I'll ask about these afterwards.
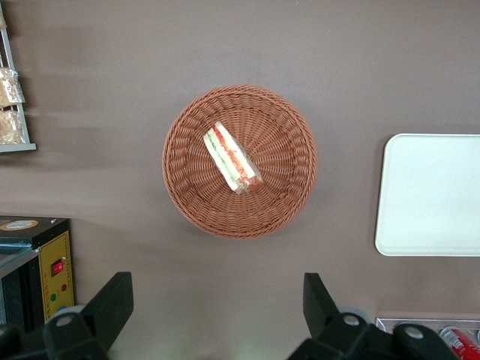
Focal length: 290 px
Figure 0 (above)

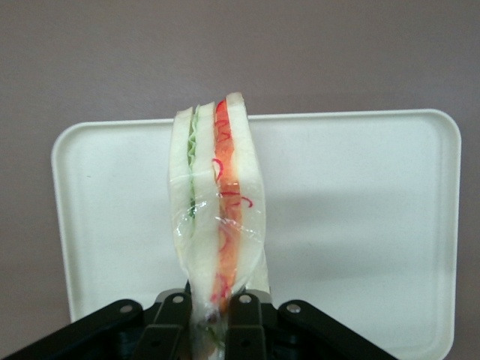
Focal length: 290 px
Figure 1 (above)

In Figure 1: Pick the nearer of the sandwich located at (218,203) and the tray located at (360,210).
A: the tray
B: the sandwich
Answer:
B
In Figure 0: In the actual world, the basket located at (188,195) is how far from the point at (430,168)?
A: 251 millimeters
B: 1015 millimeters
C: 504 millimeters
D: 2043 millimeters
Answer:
C
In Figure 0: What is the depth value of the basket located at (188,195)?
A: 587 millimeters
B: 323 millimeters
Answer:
A
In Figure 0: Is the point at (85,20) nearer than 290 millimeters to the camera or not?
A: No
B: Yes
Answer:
A
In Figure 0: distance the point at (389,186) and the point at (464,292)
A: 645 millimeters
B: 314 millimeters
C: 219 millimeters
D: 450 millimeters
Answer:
B
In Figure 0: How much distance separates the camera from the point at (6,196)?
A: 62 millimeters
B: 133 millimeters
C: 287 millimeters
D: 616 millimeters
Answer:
D
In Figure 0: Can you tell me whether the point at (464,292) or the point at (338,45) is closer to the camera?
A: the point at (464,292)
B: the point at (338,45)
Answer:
B
